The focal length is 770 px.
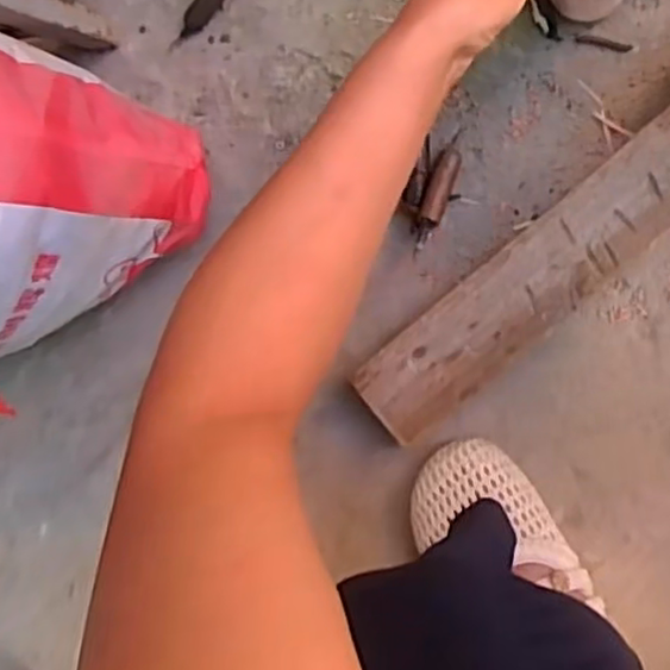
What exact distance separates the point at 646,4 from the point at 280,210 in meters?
0.394

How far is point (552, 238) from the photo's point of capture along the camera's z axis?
55.7cm

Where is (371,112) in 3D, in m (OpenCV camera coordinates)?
(0.018, -0.110, 0.367)

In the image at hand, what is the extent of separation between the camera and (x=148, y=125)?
569 mm

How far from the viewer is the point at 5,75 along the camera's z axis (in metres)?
0.465

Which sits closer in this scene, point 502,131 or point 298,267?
point 298,267

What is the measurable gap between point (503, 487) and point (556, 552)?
6.0cm

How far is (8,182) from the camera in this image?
46.7cm

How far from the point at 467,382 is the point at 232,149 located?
0.909 feet

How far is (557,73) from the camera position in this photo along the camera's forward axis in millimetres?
583

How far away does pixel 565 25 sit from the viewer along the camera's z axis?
0.573 m

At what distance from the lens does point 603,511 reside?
2.062 feet

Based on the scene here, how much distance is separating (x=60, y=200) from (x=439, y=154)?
0.940 ft

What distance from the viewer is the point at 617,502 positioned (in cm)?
62.6

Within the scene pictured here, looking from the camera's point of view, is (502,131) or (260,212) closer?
(260,212)

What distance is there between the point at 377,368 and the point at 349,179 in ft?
0.866

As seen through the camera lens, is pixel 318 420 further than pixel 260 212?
Yes

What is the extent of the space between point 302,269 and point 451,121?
1.062 feet

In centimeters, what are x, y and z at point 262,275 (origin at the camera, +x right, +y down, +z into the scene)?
(-3.0, -2.8, 34.5)

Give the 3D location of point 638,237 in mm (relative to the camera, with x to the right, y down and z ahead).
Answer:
(223, -71, 539)

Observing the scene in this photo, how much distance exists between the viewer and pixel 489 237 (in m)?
0.623
